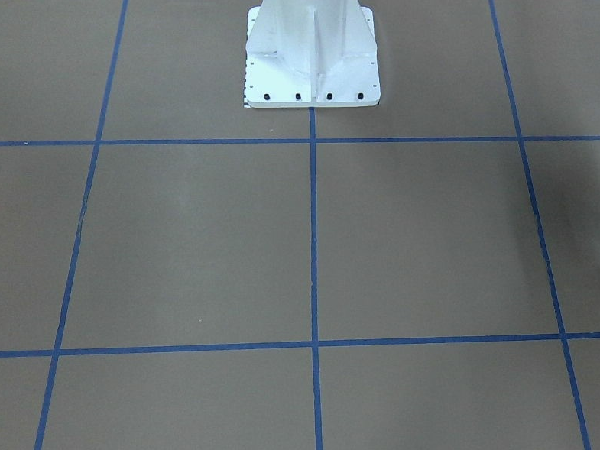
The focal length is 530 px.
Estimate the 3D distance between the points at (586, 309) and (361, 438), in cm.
43.1
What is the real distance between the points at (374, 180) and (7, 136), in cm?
67.8
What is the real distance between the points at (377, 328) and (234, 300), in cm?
23.8
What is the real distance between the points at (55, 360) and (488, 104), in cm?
90.6
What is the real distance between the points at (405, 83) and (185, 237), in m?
0.54
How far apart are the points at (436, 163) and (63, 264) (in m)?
0.67
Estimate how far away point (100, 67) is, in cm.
104.8
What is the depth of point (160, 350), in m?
0.82
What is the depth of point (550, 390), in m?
0.82
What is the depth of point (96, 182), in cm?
93.2
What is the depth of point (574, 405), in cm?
81.2
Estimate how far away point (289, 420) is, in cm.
78.3
